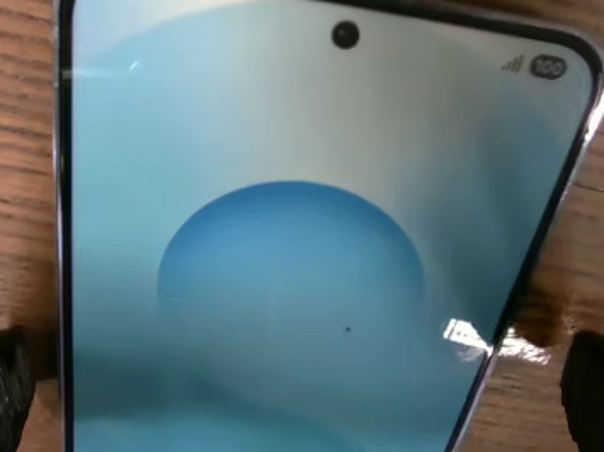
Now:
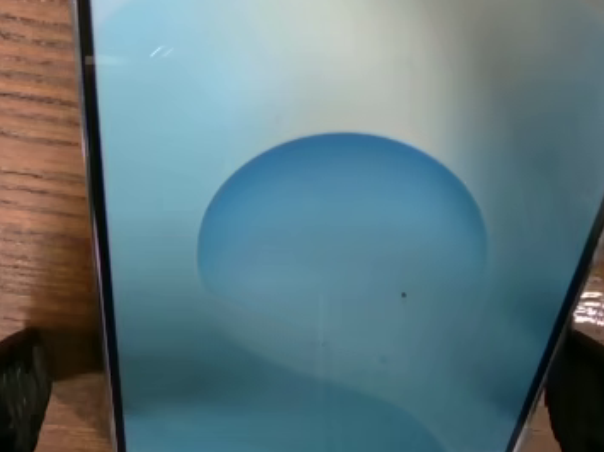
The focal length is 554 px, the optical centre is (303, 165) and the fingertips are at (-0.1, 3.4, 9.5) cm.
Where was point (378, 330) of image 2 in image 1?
[322, 359]
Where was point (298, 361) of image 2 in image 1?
[246, 385]
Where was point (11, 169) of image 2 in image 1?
out of view
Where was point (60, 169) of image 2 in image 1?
[28, 195]
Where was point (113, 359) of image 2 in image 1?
[68, 371]
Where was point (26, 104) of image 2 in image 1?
[0, 133]
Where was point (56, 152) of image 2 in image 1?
[26, 179]
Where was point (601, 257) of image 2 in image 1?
[525, 300]
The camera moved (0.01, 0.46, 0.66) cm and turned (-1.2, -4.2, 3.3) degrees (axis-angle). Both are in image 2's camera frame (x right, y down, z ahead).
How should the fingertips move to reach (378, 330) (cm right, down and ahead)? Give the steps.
In image 1: (322, 359)
Lens distortion: small
Without the rotation = (322, 359) rotated by (1.2, 4.2, -3.3) degrees = (373, 345)
Shift in y = 345 - 330 = 15 px
Pixels from centre = 345 - 165 = 180 px
Depth = (focal length * move down - pixels from centre * move ahead) / shift = (554 * 0.46 - 180 * 0.66) / 15 = (254.84 - 118.8) / 15 = 136.04 / 15 = 9.1 cm
Right of the camera = (x - centre x) * depth / focal length = (378 - 303) * 9.1 / 554 = 1.2 cm
Down from the camera = (y - centre y) * depth / focal length = (330 - 165) * 9.1 / 554 = 2.7 cm
Offset = (right, down, depth) - fingertips = (1.2, 2.7, 9.1) - (-0.1, 3.4, 9.5) = (1.3, -0.7, -0.4) cm
Would the fingertips close on that exact spot? yes
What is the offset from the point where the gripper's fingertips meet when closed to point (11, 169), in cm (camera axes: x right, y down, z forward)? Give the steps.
In image 1: out of view, so can't triangulate
Depth ≈ 8.1 cm
Right of the camera = (x - centre x) * depth / focal length = (11 - 303) * 8.1 / 554 = -4.3 cm
Down from the camera = (y - centre y) * depth / focal length = (169 - 165) * 8.1 / 554 = 0.1 cm
Offset = (right, down, depth) - fingertips = (-4.3, 0.1, 8.1) - (-0.1, 3.4, 9.5) = (-4.2, -3.3, -1.4) cm
Would the fingertips close on that exact spot? no
